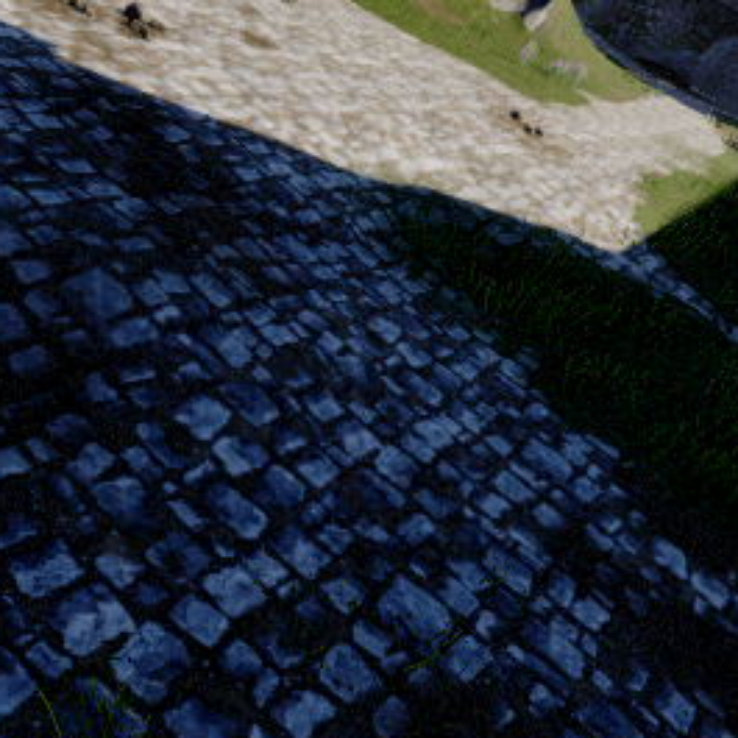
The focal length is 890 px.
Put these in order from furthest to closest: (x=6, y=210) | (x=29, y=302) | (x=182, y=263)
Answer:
(x=182, y=263), (x=6, y=210), (x=29, y=302)

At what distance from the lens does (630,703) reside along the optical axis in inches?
224

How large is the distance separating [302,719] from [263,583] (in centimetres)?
78

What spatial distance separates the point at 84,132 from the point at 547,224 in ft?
23.8

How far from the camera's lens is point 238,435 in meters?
5.56

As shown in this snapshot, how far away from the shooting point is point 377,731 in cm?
439

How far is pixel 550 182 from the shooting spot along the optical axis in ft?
48.0

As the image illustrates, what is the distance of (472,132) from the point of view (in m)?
14.7

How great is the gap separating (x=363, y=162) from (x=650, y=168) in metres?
11.2

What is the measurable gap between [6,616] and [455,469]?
3.80 m

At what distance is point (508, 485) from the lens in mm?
7008

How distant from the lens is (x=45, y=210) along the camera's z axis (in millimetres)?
6002

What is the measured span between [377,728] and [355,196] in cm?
654

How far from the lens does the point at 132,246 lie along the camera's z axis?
6269 mm

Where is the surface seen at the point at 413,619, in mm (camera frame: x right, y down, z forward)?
(202, 1398, 5184)

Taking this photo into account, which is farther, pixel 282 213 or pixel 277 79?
pixel 277 79

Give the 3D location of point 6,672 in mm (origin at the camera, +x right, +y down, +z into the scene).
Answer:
(-1492, 1261, 3464)

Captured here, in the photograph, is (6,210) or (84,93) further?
(84,93)

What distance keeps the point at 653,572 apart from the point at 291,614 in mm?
3424

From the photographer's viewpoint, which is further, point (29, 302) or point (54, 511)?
point (29, 302)

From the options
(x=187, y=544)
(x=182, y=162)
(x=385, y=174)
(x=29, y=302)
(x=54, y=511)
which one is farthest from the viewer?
(x=385, y=174)

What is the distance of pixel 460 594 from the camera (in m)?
5.61

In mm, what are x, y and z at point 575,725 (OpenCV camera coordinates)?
(1047, 1929, 5243)
